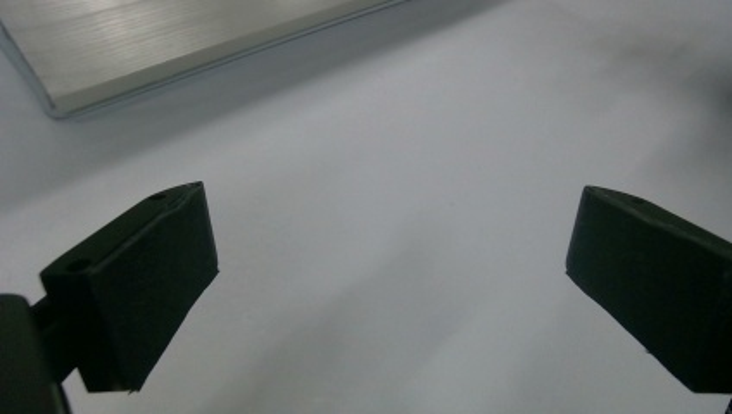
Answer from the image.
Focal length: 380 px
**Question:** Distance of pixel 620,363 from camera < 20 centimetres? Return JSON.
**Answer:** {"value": true}

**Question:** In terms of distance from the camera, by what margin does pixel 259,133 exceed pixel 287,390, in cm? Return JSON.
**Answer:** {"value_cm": 7}

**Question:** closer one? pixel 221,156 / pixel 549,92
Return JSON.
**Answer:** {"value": "pixel 221,156"}

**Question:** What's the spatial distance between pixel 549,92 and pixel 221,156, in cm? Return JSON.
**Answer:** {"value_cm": 22}

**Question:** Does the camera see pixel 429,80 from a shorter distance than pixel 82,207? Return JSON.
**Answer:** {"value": false}

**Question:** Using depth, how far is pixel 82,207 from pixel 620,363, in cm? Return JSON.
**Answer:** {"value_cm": 24}

